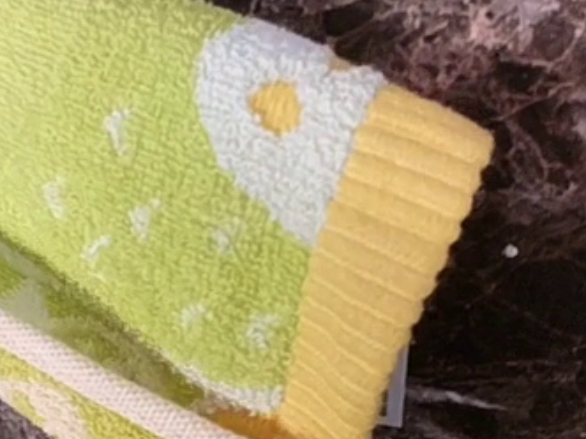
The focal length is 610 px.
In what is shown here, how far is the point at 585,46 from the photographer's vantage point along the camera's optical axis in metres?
0.103

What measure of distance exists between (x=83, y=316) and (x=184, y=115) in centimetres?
5.1

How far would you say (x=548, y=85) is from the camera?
10.6 cm

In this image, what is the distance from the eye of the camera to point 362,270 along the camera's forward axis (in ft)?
0.307

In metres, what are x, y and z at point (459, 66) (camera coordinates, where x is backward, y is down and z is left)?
(-0.110, -0.029, -0.032)

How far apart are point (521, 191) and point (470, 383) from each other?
0.041 m

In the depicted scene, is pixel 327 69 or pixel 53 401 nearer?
pixel 327 69

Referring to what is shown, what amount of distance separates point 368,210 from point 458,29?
0.044m

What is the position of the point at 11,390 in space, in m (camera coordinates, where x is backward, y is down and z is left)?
(-0.127, 0.040, 0.066)

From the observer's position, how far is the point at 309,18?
11.6 centimetres

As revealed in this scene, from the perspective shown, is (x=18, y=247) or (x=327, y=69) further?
(x=18, y=247)

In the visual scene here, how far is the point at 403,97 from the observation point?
89mm

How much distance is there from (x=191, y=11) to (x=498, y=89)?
0.059 m

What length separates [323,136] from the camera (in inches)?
3.63

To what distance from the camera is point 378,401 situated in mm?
99

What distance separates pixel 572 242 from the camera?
4.29 inches

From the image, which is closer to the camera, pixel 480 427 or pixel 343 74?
pixel 343 74

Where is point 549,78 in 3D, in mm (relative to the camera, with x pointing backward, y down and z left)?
(-106, -27, -49)

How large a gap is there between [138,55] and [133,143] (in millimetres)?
16

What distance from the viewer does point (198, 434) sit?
0.110 m

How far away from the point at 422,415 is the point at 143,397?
5.8 cm
